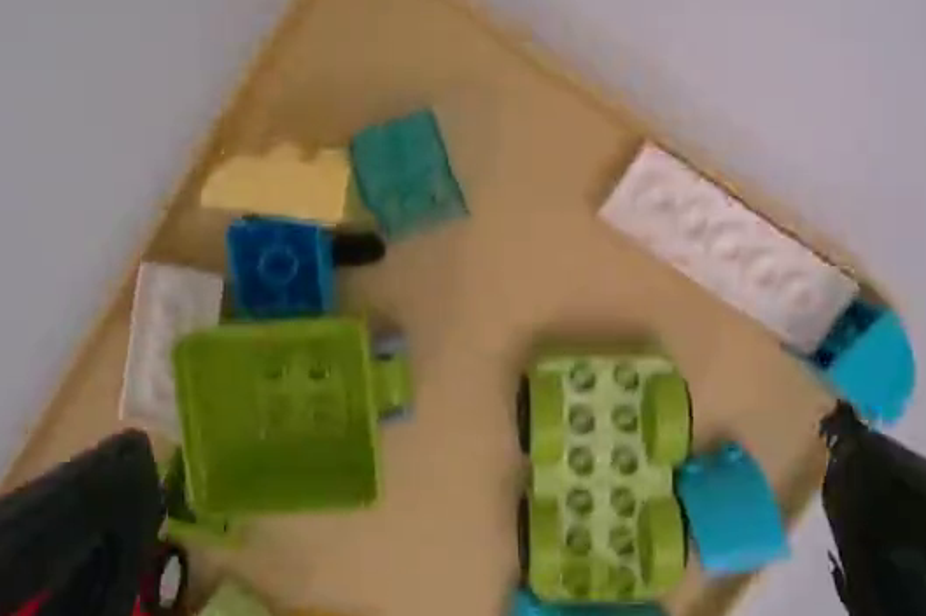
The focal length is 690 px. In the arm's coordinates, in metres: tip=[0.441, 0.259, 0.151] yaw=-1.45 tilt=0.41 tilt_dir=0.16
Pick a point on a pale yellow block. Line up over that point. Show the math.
Pale yellow block: pixel (294, 182)
Where the gripper would land: (501, 284)
Gap right in the picture ≈ -0.069 m
Gap up in the picture ≈ 0.040 m
Picture right, in the arm's axes = (cos(yaw), sin(yaw)) = (cos(-1.45), sin(-1.45)) = (0.121, -0.993)
Picture up, in the arm's axes = (-sin(yaw), cos(yaw)) = (0.993, 0.121)
Move = gap right × picture right + gap up × picture up = -0.069 × (0.121, -0.993) + 0.040 × (0.993, 0.121) = (0.031, 0.073) m
Target = tip + move = (0.441, 0.259) + (0.031, 0.073) = (0.472, 0.332) m
Length of the move = √(0.031² + 0.073²) = 0.079 m
Lined up before moving (within 0.02 m)? 0.079 ≥ 0.02, so no
